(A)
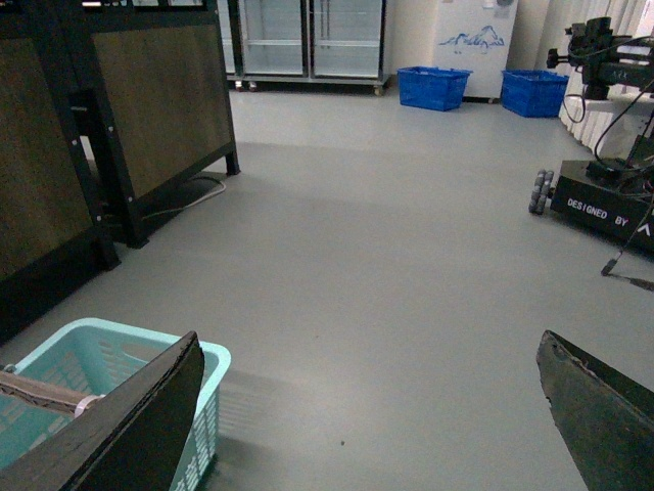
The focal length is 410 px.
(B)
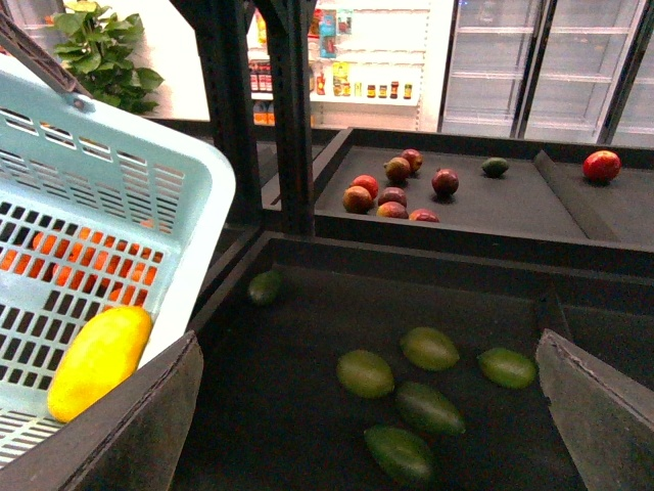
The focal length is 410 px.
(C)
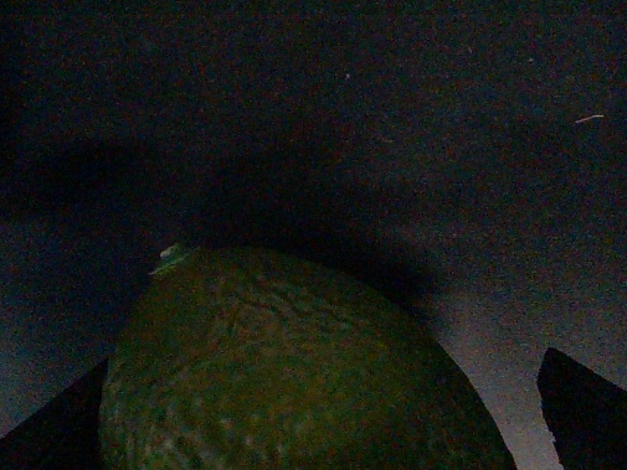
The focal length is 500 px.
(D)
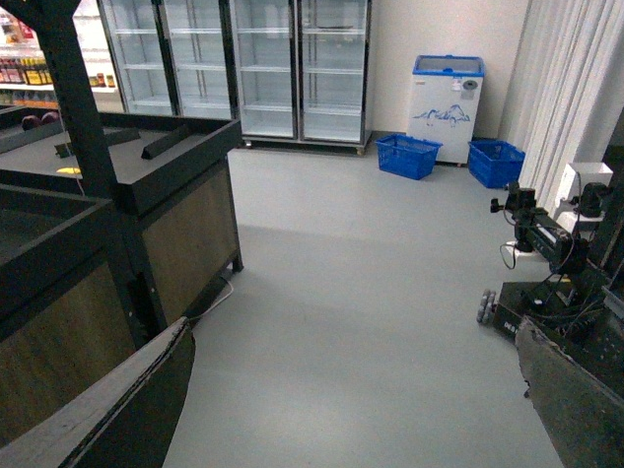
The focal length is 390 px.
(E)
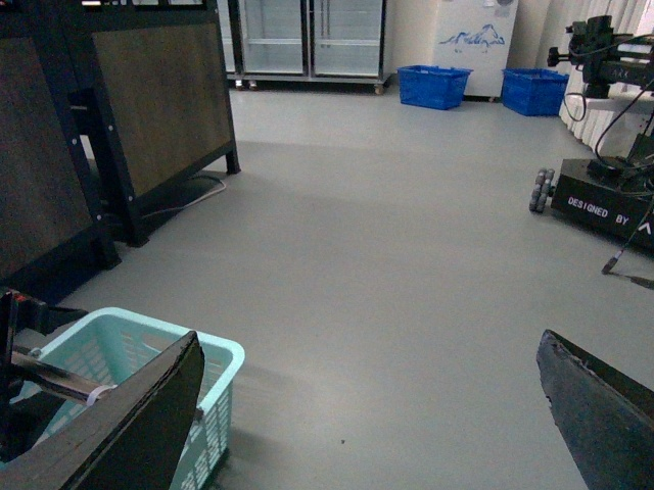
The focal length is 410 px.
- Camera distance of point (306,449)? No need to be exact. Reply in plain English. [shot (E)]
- Maybe 66 cm.
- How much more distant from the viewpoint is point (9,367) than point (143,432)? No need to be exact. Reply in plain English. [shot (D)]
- 66 cm behind.
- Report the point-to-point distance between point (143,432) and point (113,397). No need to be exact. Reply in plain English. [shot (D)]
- About 1 cm, straight-line.
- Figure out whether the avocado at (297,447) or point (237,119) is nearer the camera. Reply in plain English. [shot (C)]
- The avocado at (297,447) is the nearer one.
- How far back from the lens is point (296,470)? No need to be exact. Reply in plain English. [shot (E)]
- 63 cm, roughly.
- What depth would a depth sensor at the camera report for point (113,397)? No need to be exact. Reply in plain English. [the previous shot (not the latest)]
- Point (113,397) sits about 7 cm away.
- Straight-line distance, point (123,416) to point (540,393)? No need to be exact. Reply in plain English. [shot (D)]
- I'd say 9 cm.
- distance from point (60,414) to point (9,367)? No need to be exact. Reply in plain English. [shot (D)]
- ~88 cm
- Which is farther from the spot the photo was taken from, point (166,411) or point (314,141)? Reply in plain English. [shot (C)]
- Point (314,141) is the more distant one.
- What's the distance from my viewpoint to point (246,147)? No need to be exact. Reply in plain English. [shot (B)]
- Estimated at 85 cm.
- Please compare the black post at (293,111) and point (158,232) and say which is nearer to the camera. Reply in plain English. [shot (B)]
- Looks like point (158,232).
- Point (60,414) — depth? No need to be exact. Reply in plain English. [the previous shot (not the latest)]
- Roughly 7 cm from the viewpoint.
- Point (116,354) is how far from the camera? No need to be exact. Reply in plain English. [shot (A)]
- 63 cm or so.
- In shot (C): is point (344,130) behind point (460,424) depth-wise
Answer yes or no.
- Yes.
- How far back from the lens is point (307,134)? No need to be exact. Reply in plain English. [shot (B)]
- About 83 cm from the camera.
